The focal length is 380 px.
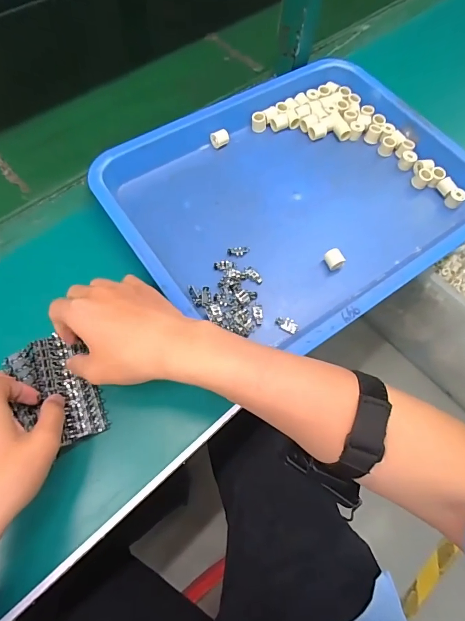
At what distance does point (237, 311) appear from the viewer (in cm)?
41.7

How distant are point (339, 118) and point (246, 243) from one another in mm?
245

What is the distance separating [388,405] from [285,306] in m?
0.188

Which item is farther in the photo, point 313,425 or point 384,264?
point 384,264

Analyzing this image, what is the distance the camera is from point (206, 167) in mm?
513

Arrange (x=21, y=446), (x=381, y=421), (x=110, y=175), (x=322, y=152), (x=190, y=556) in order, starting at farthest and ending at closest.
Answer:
1. (x=190, y=556)
2. (x=322, y=152)
3. (x=110, y=175)
4. (x=21, y=446)
5. (x=381, y=421)

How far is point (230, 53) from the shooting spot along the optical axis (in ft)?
2.094

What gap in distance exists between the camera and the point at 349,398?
0.881 feet

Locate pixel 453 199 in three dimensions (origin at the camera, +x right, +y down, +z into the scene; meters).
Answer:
(0.291, -0.146, 0.496)

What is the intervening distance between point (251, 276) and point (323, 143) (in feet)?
0.816

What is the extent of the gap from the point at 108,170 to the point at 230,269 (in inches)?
7.58

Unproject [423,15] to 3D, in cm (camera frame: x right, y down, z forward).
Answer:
(40.5, -62.4, 79.7)

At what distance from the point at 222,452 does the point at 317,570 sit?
0.604ft

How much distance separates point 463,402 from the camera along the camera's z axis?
107.8cm

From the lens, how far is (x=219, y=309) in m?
0.419

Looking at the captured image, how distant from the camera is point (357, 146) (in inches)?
21.40

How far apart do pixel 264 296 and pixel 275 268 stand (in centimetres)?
3.9

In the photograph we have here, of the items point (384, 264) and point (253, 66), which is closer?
point (384, 264)

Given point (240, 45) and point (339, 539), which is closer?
point (339, 539)

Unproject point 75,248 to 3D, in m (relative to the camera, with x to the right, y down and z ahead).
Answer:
(-0.201, -0.080, 0.488)

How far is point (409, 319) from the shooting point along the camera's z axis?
3.560ft

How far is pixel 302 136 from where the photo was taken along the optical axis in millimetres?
543

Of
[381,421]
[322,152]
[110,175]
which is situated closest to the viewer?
[381,421]
